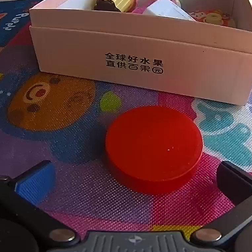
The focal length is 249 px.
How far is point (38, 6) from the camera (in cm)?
20.6
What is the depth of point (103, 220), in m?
0.134
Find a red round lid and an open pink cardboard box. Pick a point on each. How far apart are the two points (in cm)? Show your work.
Red round lid: pixel (153, 146), depth ≈ 15.4 cm
Open pink cardboard box: pixel (149, 65), depth ≈ 20.2 cm
Gap in the image plane ≈ 5.8 cm
Depth gap = 20.2 - 15.4 = 4.8 cm
Straight-line distance = √(gap in the image plane² + depth gap²) = √(5.8² + 4.8²) = 7.5 cm
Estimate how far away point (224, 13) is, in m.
0.292
